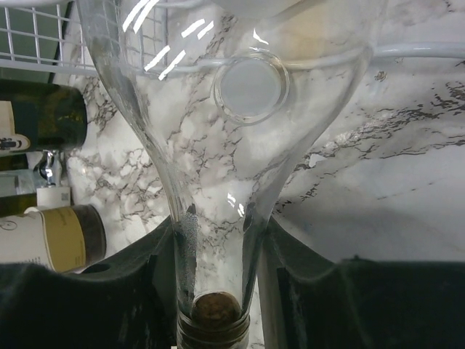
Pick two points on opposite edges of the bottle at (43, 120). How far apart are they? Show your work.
Real size ≈ 6.8 cm
Endpoints: (43, 83), (43, 149)
Size in the image = 149 − 83 = 66 px
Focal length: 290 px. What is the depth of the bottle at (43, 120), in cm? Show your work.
Depth = focal length × real size ÷ size in the image = 290 × 6.8 ÷ 66 = 29.9 cm
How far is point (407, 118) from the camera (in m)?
0.109
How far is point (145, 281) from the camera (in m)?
0.072
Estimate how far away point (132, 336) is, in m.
0.068
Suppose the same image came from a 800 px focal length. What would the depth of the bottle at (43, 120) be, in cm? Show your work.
Depth = focal length × real size ÷ size in the image = 800 × 6.8 ÷ 66 = 82.4 cm
